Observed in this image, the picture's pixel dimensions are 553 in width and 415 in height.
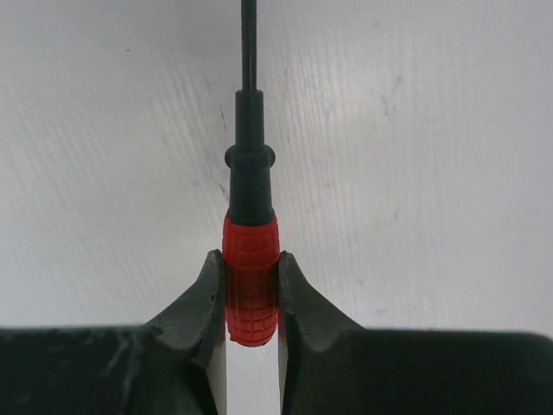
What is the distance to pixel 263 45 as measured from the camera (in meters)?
0.181

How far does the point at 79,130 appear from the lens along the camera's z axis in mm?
189

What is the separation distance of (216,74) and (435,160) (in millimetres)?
132

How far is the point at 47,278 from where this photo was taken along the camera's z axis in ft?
0.740

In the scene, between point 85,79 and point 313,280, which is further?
point 313,280

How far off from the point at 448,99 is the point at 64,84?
0.651 feet

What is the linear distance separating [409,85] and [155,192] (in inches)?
5.86

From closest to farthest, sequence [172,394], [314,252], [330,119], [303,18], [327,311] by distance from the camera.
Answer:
[172,394]
[327,311]
[303,18]
[330,119]
[314,252]

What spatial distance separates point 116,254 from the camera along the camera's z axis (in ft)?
0.732

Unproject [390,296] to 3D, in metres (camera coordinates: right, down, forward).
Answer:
(0.078, 0.062, 0.260)

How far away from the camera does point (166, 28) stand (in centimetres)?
17.4

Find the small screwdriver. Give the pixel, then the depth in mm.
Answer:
(251, 276), 128 mm

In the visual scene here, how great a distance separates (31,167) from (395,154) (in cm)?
20.0

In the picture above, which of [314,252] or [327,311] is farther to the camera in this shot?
[314,252]

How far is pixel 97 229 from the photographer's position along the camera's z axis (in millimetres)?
214

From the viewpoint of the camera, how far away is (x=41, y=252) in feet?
0.712

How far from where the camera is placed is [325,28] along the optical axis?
0.181 meters

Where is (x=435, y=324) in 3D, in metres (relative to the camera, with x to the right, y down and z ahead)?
(0.116, 0.085, 0.275)
